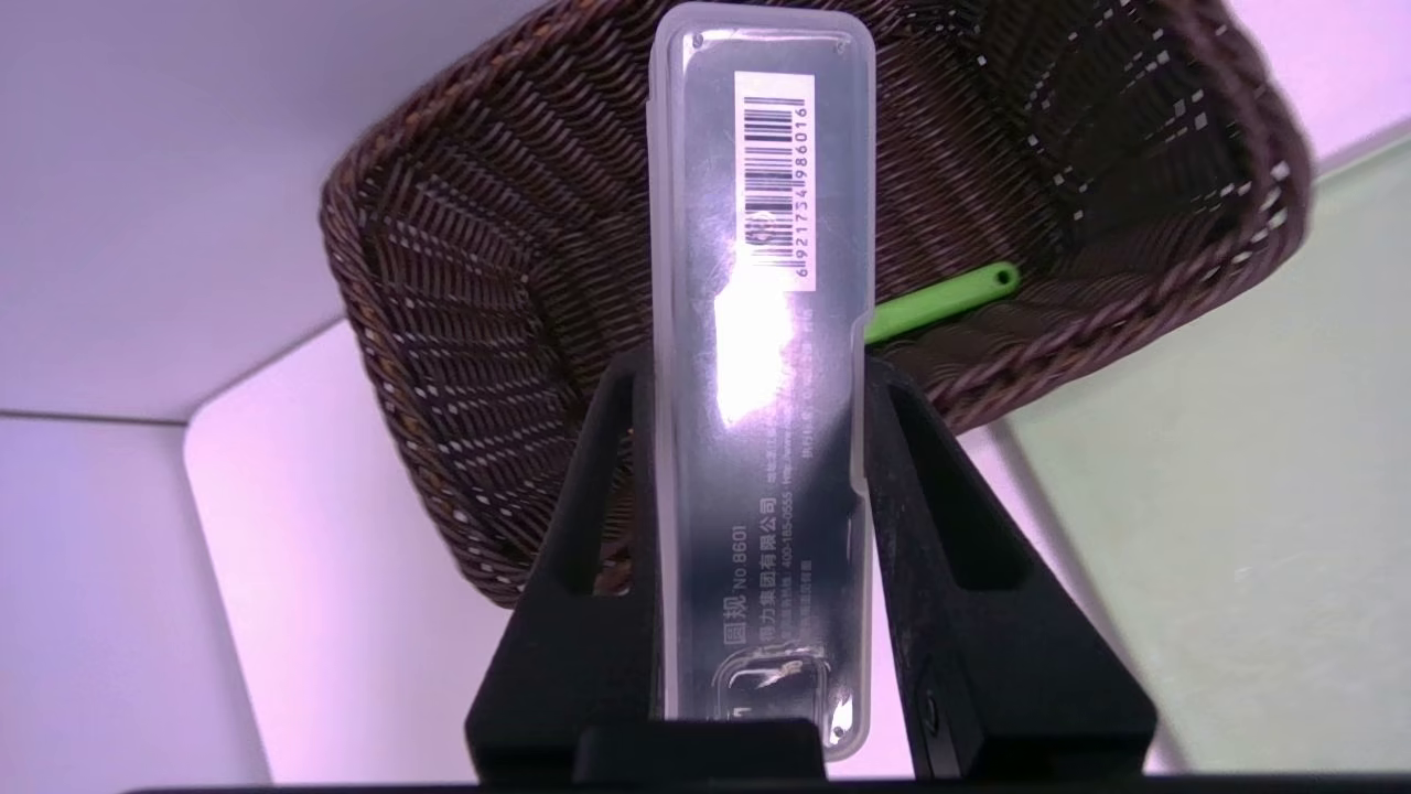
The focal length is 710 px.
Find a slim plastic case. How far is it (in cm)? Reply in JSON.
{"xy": [762, 108], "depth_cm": 14.3}
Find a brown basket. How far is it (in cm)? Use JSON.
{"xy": [1095, 156], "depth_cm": 26.1}
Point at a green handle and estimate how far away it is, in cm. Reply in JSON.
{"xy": [923, 307], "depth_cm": 29.9}
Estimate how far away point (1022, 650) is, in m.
0.092
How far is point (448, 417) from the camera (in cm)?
27.5
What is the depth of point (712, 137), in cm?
14.2
